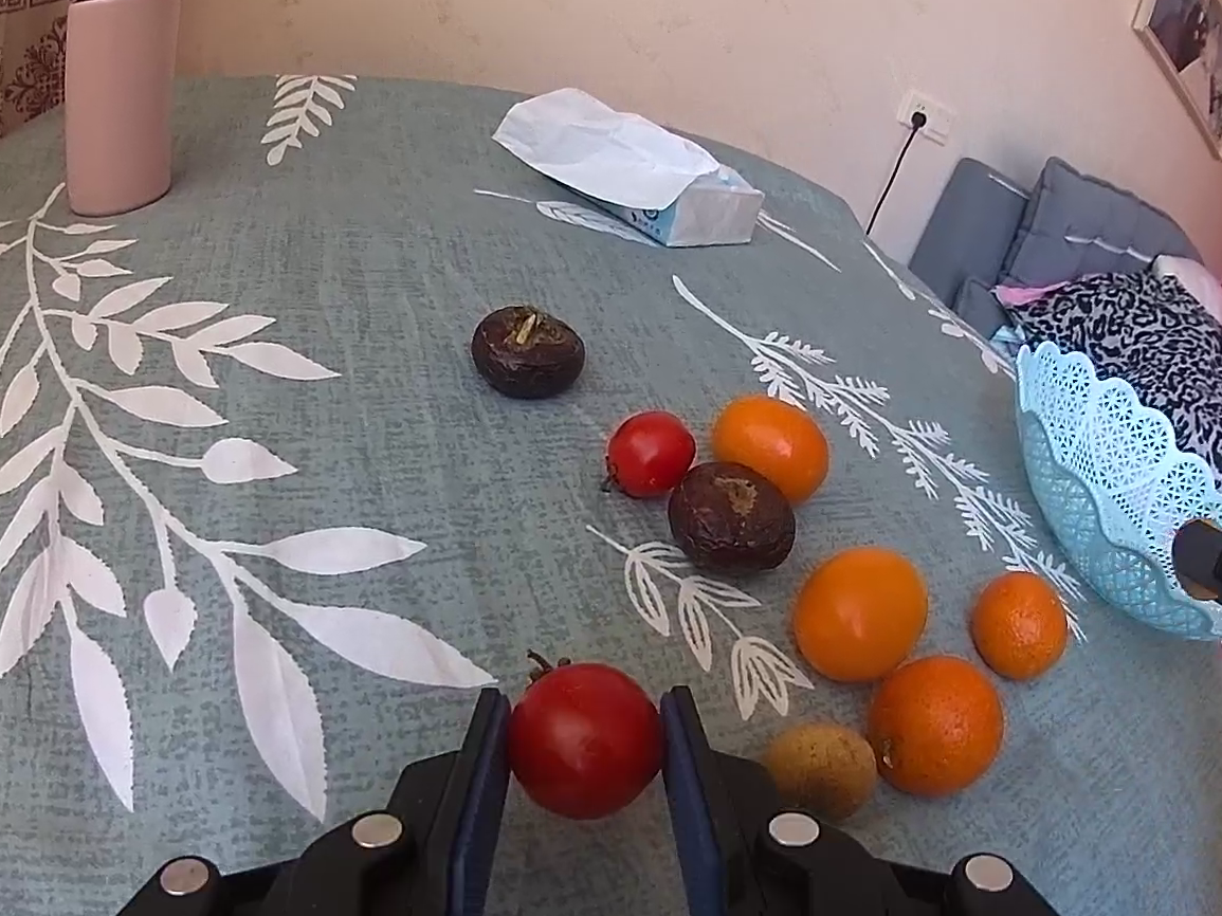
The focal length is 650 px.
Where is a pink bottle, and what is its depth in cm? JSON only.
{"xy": [117, 135], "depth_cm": 22.2}
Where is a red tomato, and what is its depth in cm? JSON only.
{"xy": [582, 732], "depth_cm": 10.0}
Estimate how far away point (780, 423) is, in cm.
20.8
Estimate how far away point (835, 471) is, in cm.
25.2
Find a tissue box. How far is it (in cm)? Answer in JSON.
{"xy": [717, 207], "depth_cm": 35.6}
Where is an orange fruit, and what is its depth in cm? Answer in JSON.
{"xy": [858, 612], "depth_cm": 16.3}
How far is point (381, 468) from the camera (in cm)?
18.5
